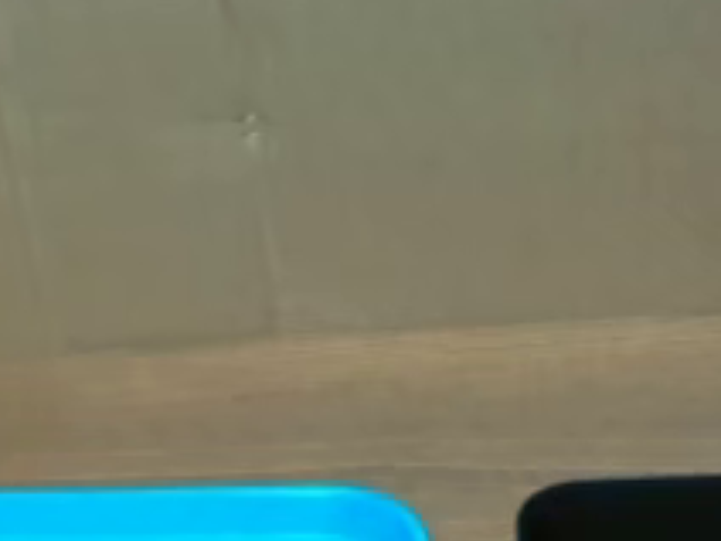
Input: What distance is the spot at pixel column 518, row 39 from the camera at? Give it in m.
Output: 0.589
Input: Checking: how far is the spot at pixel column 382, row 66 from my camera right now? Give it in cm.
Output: 60.4
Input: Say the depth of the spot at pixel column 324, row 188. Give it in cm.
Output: 63.1
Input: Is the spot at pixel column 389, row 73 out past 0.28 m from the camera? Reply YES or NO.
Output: YES
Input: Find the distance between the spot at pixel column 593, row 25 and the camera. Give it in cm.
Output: 58.1
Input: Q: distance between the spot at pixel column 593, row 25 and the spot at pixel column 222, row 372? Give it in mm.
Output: 269
